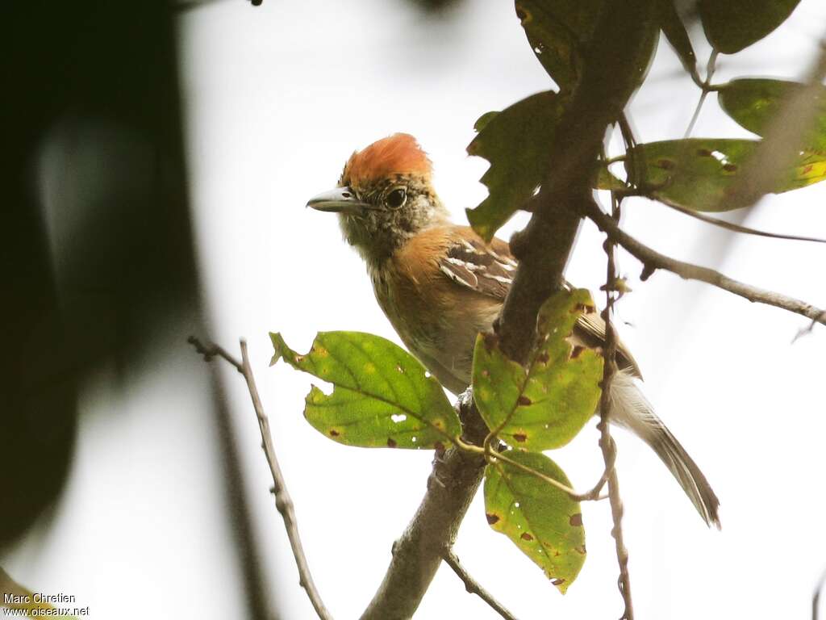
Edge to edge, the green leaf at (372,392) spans 1.2 inches.
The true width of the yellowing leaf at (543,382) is 1.4 inches.
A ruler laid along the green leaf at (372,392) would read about 2.3 inches.
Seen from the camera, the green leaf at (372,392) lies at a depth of 14.7 inches.
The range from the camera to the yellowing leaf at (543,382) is 14.0 inches.
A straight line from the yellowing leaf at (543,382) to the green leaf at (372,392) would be 2.0 inches long.
